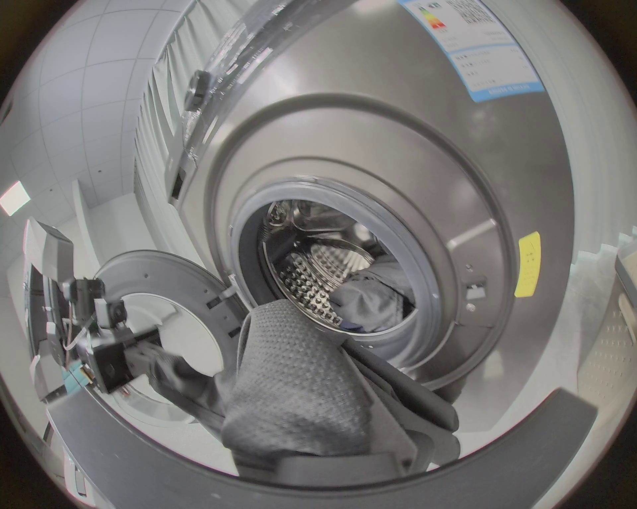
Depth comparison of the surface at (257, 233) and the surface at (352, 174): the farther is the surface at (257, 233).
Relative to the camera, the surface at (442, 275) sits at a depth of 128 millimetres.
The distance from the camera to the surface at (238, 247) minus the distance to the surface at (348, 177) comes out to 123 millimetres.
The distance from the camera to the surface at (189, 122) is 178 millimetres.
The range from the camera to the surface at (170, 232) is 1603 millimetres.
